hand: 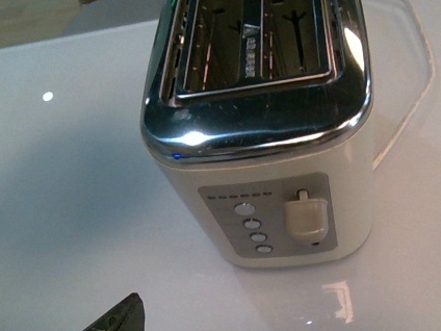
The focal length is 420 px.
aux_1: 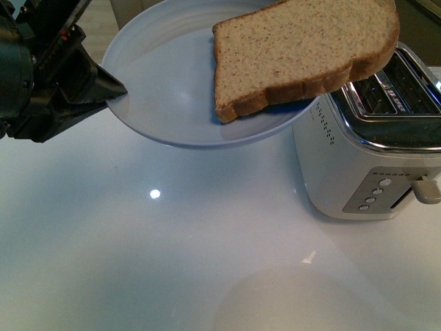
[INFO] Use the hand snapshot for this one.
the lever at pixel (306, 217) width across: 27 mm
